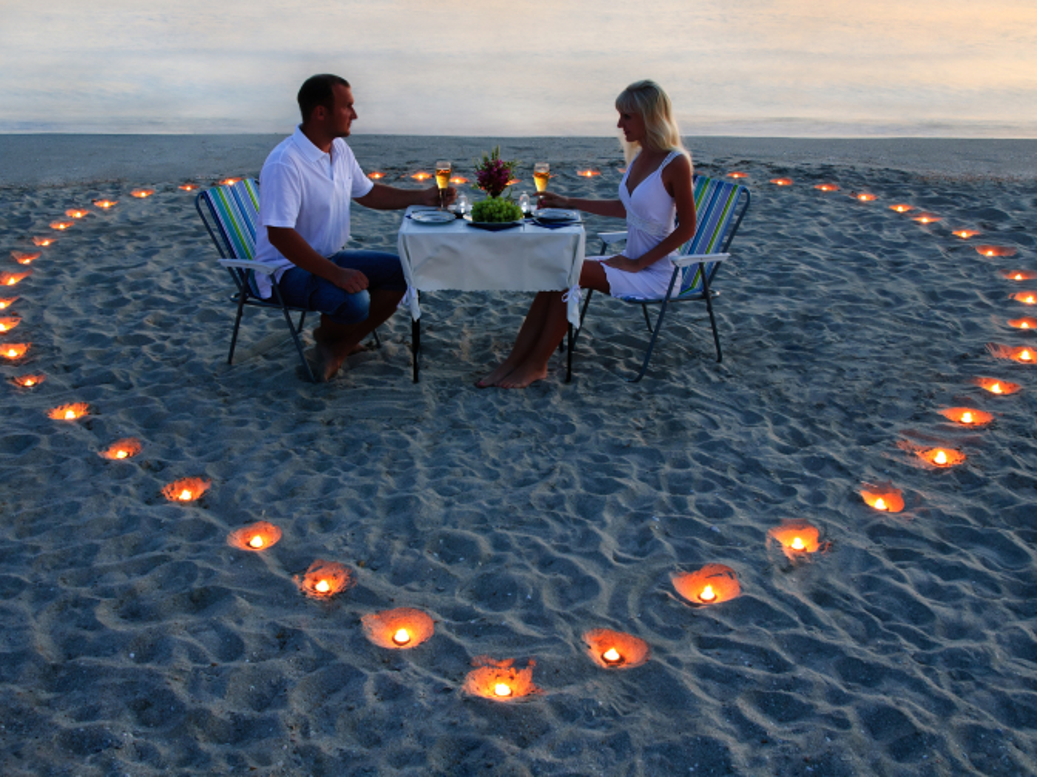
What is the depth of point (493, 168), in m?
3.842
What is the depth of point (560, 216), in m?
3.929
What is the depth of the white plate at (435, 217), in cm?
388.7
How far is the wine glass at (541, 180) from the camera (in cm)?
396.6
